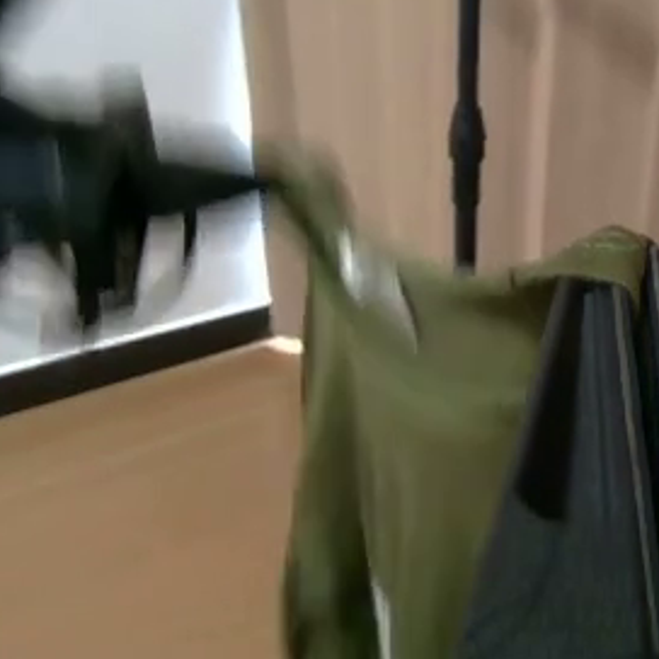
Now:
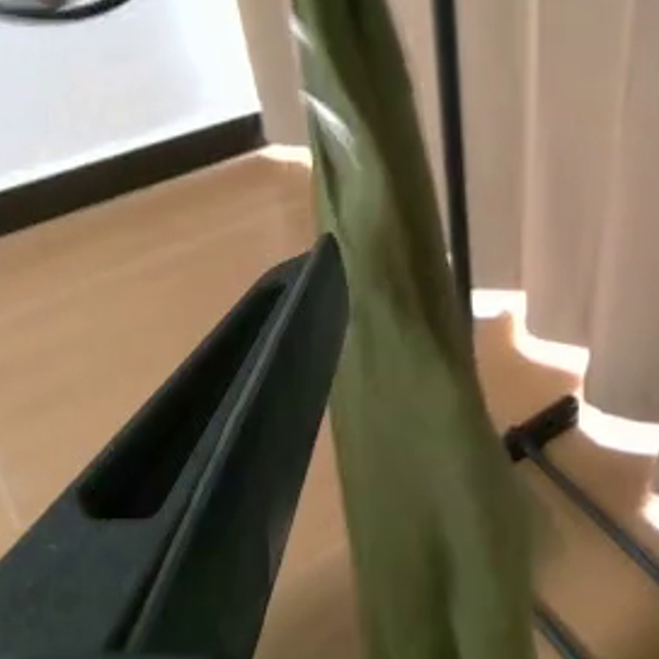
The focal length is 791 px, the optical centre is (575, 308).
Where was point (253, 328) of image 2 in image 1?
on the gripper
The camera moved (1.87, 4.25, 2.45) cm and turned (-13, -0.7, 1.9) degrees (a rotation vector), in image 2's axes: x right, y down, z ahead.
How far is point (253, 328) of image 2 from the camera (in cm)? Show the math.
Match in image 1: it moves with the camera, so can't triangulate
Depth ~ 11.5 cm
